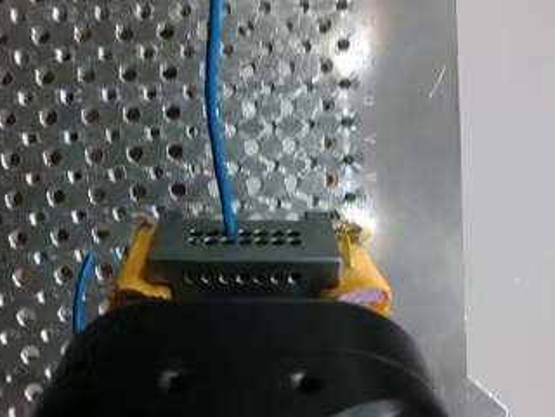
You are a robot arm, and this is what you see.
estimated 3D distance, the point at column 45, row 291 to the point at column 247, row 266: 199 mm
Euclidean the point at column 58, row 355–the point at column 342, row 148: 192 mm
the point at column 342, row 148 depth value: 292 mm
